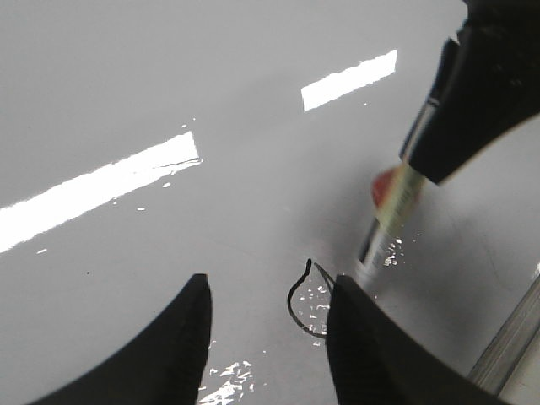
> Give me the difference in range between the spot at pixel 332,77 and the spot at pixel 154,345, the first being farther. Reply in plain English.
Along the optical axis, the spot at pixel 332,77 is offset behind the spot at pixel 154,345 by 0.30m.
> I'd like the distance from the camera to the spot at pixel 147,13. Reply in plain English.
The spot at pixel 147,13 is at a depth of 0.32m.
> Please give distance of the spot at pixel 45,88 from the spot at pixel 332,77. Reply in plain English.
Going straight from the spot at pixel 45,88 to the spot at pixel 332,77 covers 0.23m.
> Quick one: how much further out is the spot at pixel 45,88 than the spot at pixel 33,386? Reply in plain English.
The depth of the spot at pixel 45,88 minus the depth of the spot at pixel 33,386 comes out to 0.07m.
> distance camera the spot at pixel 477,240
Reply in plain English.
Relative to the camera, the spot at pixel 477,240 sits at a depth of 0.34m.
